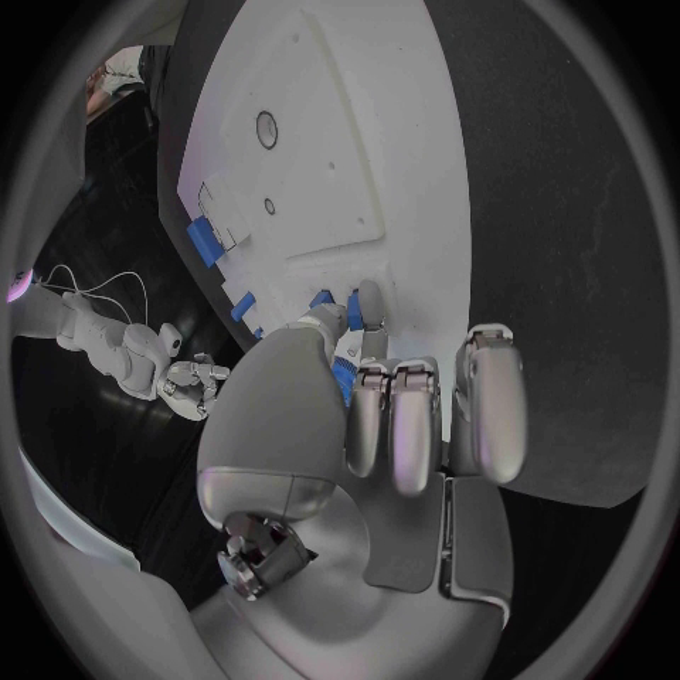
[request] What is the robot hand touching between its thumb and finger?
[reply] A small blue object
[request] Is the spot at (441, 312) less than 300 mm from the camera?
[reply] yes
[request] Estimate the distance between the camera and the peg at (344, 371).
[reply] 226 mm
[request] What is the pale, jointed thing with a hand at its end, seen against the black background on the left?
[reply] It is another robot arm with a robotic hand.
[request] Which is farther from the spot the photo was taken from, the spot at (167, 315) or the spot at (466, 261)?
[reply] the spot at (167, 315)
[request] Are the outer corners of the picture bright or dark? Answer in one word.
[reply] Dark
[request] What distance separates the spot at (387, 284) from the camera?
[reply] 123 mm
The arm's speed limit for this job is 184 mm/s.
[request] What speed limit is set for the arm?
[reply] 184 mm/s
